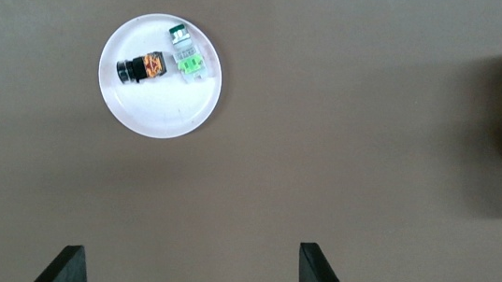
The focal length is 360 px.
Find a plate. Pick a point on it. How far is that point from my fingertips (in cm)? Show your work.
Where the fingertips would meet: at (195, 252), depth ≈ 16.4 cm
Plate: at (160, 106), depth ≈ 56.3 cm
Ahead = object depth − fingertip depth = 56.3 − 16.4 = 39.9 cm
Right of the fingertips ≈ -7.9 cm
Down from the fingertips ≈ -7.5 cm
Straight-line distance = √(ahead² + right² + down²) = √(39.9² + (-7.9)² + (-7.5)²) = 41.4 cm
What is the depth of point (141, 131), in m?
0.56
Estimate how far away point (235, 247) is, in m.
0.61
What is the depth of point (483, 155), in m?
0.55
